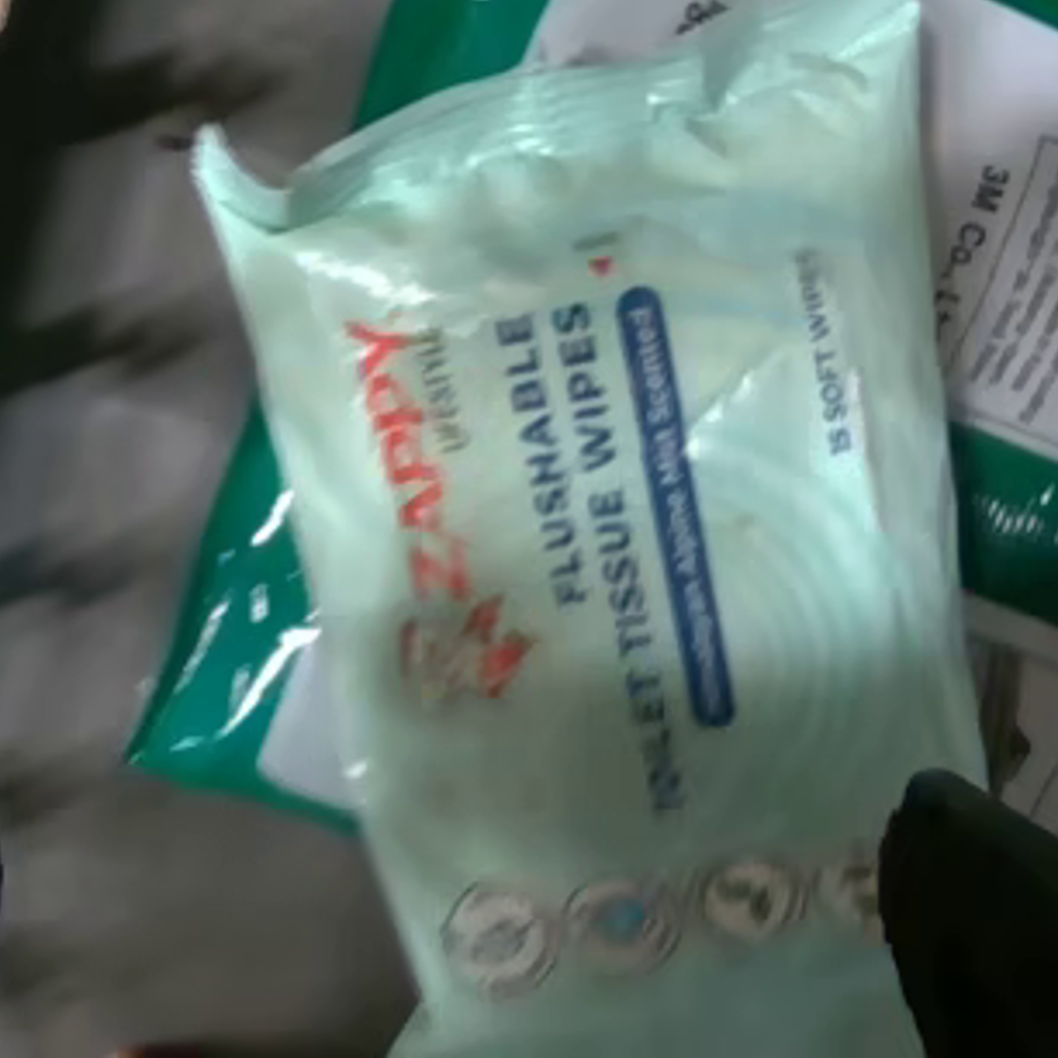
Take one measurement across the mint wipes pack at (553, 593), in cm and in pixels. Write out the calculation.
Real size ≈ 7.4 cm
Opposite edges: (322, 648), (948, 501)
Size in pixels = √((948 - 322)² + (648 - 501)²) = 643 px
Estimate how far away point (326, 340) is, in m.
0.12
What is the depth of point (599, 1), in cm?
13.4
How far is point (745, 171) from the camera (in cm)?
11.7
